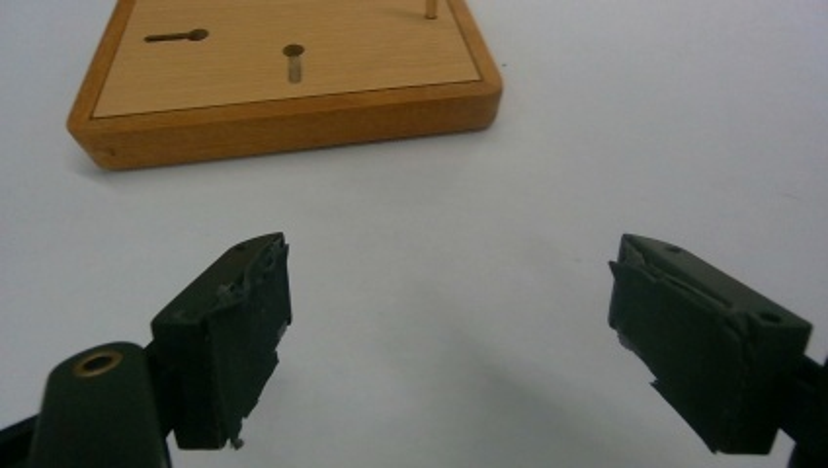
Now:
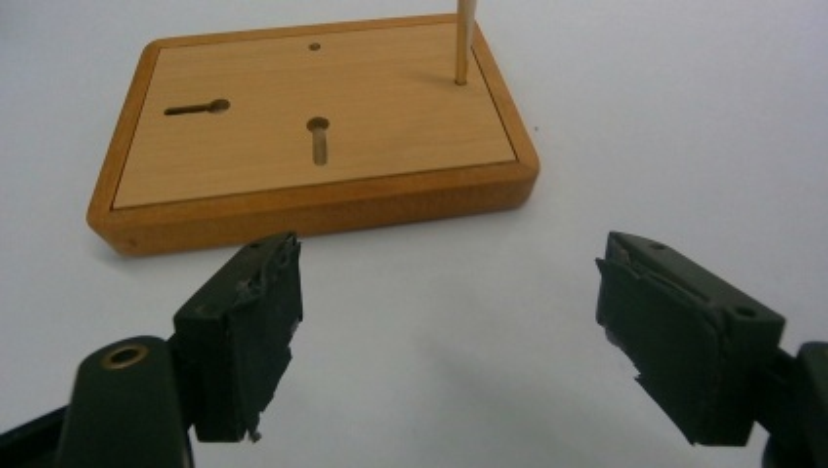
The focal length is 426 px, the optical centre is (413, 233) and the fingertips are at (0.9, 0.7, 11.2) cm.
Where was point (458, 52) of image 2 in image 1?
out of view
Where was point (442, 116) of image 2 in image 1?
[412, 44]
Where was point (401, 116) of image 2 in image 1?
[373, 43]
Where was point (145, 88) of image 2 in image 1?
[126, 19]
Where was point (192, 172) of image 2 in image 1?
[171, 88]
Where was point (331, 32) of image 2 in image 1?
out of view
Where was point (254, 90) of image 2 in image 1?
[233, 22]
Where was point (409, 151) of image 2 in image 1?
[379, 71]
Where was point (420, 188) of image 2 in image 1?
[390, 101]
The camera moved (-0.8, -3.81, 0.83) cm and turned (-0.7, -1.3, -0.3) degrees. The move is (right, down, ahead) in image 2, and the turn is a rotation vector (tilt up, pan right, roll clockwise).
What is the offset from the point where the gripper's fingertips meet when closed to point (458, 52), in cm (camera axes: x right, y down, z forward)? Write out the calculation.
Same point in image 1: out of view, so can't triangulate
Estimated depth ≈ 19.0 cm
Right of the camera = (x - centre x) * depth / focal length = (458 - 413) * 19.0 / 426 = 2.0 cm
Down from the camera = (y - centre y) * depth / focal length = (52 - 233) * 19.0 / 426 = -8.1 cm
Offset = (right, down, depth) - fingertips = (2.0, -8.1, 19.0) - (0.9, 0.7, 11.2) = (1.1, -8.8, 7.8) cm
Would the fingertips close on that exact spot? no
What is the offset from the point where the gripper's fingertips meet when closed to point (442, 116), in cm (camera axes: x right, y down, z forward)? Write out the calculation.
Same point in image 1: (412, 44)
Lens distortion: small
With the camera's turn undone = (412, 44) rotated by (0.7, 1.3, 0.3) degrees = (423, 38)
Shift in y = 38 - 116 = -78 px
Pixels from centre = 38 - 233 = -195 px
Depth = (focal length * move down - pixels from centre * move ahead) / shift = (426 * (-3.81) - (-195) * 0.83) / (-78) = (-1623.06 - (-161.85)) / (-78) = -1461.21 / (-78) = 18.7 cm
Right of the camera = (x - centre x) * depth / focal length = (442 - 413) * 18.7 / 426 = 1.3 cm
Down from the camera = (y - centre y) * depth / focal length = (116 - 233) * 18.7 / 426 = -5.1 cm
Offset = (right, down, depth) - fingertips = (1.3, -5.1, 18.7) - (0.9, 0.7, 11.2) = (0.4, -5.8, 7.5) cm
Would the fingertips close on that exact spot? no
